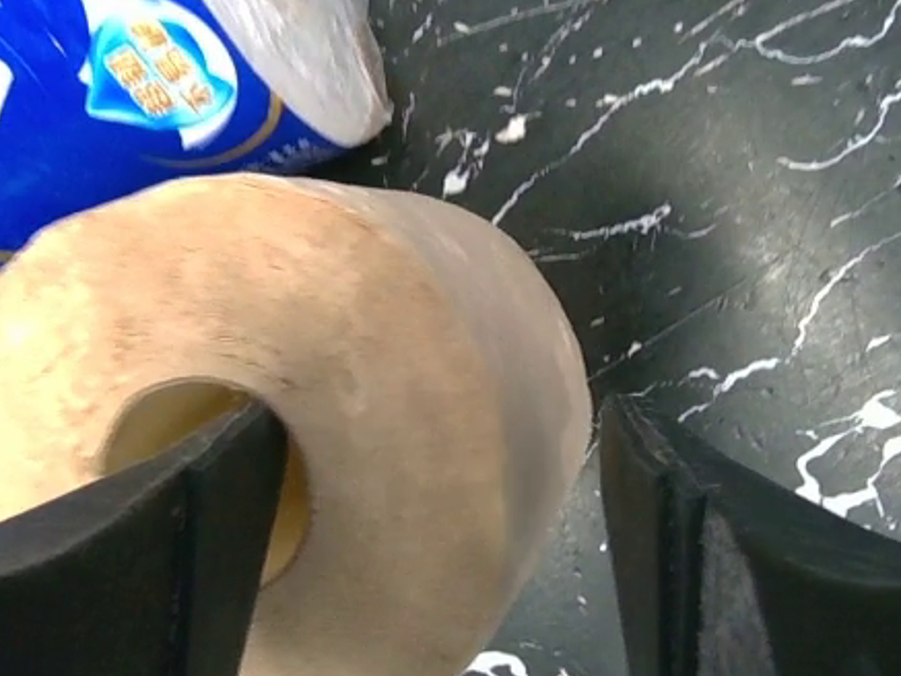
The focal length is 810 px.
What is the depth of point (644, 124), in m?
0.217
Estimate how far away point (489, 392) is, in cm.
12.7
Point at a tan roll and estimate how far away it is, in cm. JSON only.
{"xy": [409, 347], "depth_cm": 12.7}
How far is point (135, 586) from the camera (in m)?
0.084
